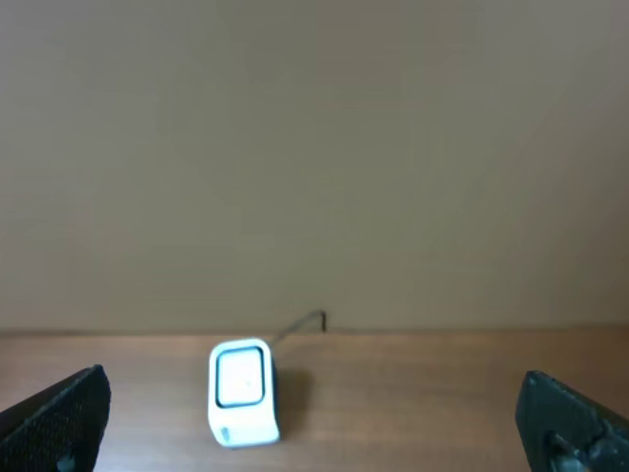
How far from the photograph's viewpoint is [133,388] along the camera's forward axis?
0.702 meters

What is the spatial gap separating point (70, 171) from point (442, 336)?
58.8 cm

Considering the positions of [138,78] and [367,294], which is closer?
[138,78]

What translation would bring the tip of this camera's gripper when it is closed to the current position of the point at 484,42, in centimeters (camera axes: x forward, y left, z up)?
(29.3, -15.7, 21.2)

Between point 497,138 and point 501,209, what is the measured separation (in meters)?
0.101

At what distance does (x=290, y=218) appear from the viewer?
1.842ft

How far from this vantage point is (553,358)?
61.6 cm

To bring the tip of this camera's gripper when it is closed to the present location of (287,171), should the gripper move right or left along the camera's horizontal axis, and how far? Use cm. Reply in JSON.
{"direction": "left", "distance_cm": 3.1}

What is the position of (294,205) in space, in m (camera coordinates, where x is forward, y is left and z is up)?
(0.545, 0.026, 0.039)

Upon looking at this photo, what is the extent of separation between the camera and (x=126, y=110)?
0.475m

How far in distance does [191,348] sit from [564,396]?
735mm

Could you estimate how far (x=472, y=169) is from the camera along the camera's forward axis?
482 millimetres

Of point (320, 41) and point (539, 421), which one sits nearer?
point (539, 421)

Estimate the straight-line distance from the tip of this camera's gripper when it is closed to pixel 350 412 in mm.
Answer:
558

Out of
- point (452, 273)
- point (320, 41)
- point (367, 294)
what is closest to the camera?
point (320, 41)

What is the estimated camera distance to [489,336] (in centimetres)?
66.3

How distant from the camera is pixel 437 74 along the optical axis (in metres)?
0.412

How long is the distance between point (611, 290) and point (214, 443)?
60.0cm

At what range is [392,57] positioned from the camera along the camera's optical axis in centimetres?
40.6

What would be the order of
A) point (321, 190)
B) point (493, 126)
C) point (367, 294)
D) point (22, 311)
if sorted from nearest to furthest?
point (493, 126) → point (321, 190) → point (367, 294) → point (22, 311)

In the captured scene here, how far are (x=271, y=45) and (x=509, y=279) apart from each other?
0.440 m

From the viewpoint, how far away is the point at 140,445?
2.043ft

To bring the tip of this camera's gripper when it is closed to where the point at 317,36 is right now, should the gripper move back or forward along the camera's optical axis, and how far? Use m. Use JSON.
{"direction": "forward", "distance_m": 0.304}

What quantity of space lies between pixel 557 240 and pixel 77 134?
606 millimetres

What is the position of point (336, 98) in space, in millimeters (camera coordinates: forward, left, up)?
(440, -23, 142)

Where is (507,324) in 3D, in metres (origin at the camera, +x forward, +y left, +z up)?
(0.662, -0.302, -0.138)

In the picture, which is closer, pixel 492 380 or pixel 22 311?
pixel 492 380
